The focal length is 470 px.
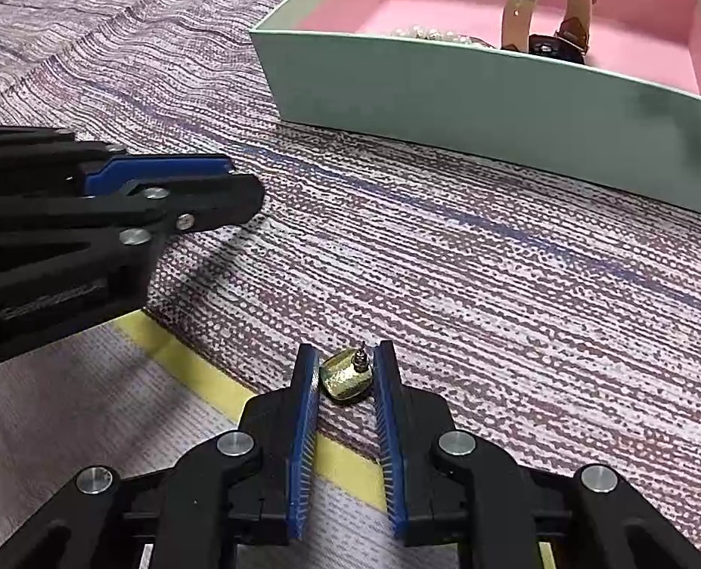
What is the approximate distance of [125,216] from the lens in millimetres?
108

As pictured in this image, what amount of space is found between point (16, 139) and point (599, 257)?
0.664ft

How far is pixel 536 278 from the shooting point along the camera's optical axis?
136mm

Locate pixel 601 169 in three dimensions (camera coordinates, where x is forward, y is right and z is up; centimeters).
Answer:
(14.5, 9.0, 3.9)

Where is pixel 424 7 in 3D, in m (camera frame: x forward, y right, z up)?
(0.241, 0.045, 0.165)

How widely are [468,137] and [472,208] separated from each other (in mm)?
29

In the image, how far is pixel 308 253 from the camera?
0.514 ft

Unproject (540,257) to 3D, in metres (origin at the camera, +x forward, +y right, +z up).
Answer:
(0.140, 0.061, 0.008)

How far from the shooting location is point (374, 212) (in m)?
0.162

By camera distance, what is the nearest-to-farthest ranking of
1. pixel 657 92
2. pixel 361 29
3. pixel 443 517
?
pixel 443 517, pixel 657 92, pixel 361 29

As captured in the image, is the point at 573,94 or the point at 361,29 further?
the point at 361,29

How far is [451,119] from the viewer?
160 millimetres

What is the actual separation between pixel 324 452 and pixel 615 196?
5.20 inches

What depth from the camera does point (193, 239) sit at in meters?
0.168

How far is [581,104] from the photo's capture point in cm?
12.8

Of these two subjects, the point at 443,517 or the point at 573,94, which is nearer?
the point at 443,517

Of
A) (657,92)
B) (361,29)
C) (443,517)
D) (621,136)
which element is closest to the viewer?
(443,517)

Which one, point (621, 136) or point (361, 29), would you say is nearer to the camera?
point (621, 136)

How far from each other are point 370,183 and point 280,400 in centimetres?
9.8

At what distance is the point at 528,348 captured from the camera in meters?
0.125

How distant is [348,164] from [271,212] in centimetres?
3.7

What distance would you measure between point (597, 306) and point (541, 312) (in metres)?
0.019

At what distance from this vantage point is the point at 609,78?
0.115m
